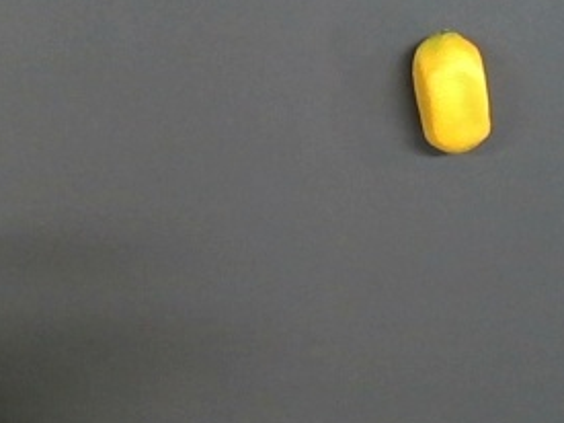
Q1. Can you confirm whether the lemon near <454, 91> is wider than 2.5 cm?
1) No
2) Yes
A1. 2)

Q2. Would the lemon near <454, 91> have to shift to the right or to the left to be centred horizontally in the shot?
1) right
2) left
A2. 2)

